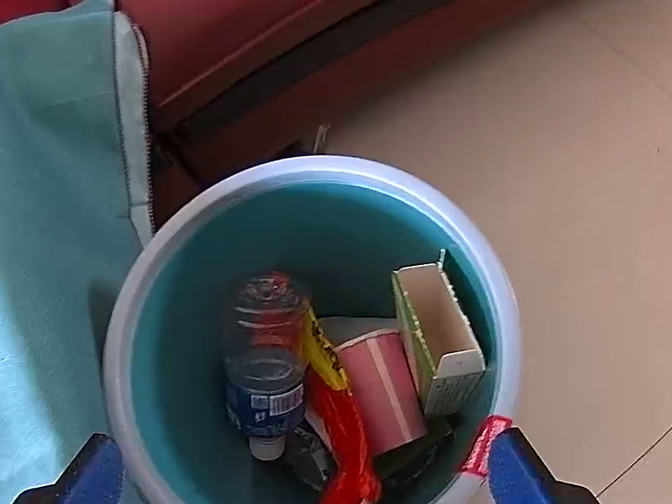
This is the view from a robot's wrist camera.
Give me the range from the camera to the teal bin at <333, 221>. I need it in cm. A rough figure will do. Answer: 32 cm
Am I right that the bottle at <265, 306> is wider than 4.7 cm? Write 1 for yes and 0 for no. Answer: 1
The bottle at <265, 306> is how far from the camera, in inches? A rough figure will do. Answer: 14 in
